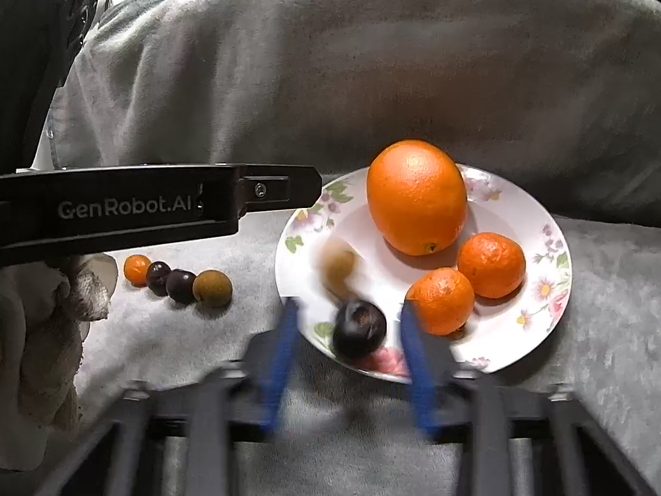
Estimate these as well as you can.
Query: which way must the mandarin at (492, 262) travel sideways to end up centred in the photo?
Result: left
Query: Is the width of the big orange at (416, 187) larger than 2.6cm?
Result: Yes.
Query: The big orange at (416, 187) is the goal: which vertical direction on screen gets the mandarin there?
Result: up
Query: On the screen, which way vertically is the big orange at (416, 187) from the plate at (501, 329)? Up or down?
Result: up
